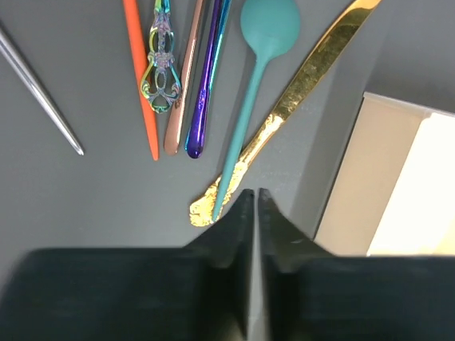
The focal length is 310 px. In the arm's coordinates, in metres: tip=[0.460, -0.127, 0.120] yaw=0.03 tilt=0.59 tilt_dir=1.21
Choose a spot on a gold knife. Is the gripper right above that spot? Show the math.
Gold knife: at (331, 44)
Spot straight below the gripper: (224, 141)
Offset right in the image ≈ 0.080 m
Offset up in the image ≈ 0.071 m
Image right, in the arm's axes = (cos(yaw), sin(yaw)) = (cos(0.03), sin(0.03)) = (1.000, 0.030)
Image up, in the arm's axes = (-sin(yaw), cos(yaw)) = (-0.030, 1.000)
Move = offset right * image right + offset up * image up = 0.080 * (1.000, 0.030) + 0.071 * (-0.030, 1.000) = (0.078, 0.073) m
Target = tip + move = (0.460, -0.127) + (0.078, 0.073) = (0.538, -0.054) m
Length of the move = sqrt(0.078^2 + 0.073^2) = 0.107 m
Lined up (within 0.02 m)? 0.107 >= 0.02, so no
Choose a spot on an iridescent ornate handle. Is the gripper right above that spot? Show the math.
Iridescent ornate handle: at (161, 57)
Spot straight below the gripper: (224, 141)
Offset right in the image ≈ -0.040 m
Offset up in the image ≈ 0.063 m
Image right, in the arm's axes = (cos(yaw), sin(yaw)) = (cos(0.03), sin(0.03)) = (1.000, 0.030)
Image up, in the arm's axes = (-sin(yaw), cos(yaw)) = (-0.030, 1.000)
Move = offset right * image right + offset up * image up = -0.040 * (1.000, 0.030) + 0.063 * (-0.030, 1.000) = (-0.042, 0.062) m
Target = tip + move = (0.460, -0.127) + (-0.042, 0.062) = (0.418, -0.065) m
Length of the move = sqrt((-0.042)^2 + 0.062^2) = 0.075 m
Lined up (within 0.02 m)? 0.075 >= 0.02, so no
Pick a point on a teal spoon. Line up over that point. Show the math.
Teal spoon: at (271, 16)
Spot straight below the gripper: (224, 141)
Offset right in the image ≈ 0.031 m
Offset up in the image ≈ 0.088 m
Image right, in the arm's axes = (cos(yaw), sin(yaw)) = (cos(0.03), sin(0.03)) = (1.000, 0.030)
Image up, in the arm's axes = (-sin(yaw), cos(yaw)) = (-0.030, 1.000)
Move = offset right * image right + offset up * image up = 0.031 * (1.000, 0.030) + 0.088 * (-0.030, 1.000) = (0.028, 0.089) m
Target = tip + move = (0.460, -0.127) + (0.028, 0.089) = (0.488, -0.038) m
Length of the move = sqrt(0.028^2 + 0.089^2) = 0.093 m
Lined up before moving (within 0.02 m)? 0.093 >= 0.02, so no
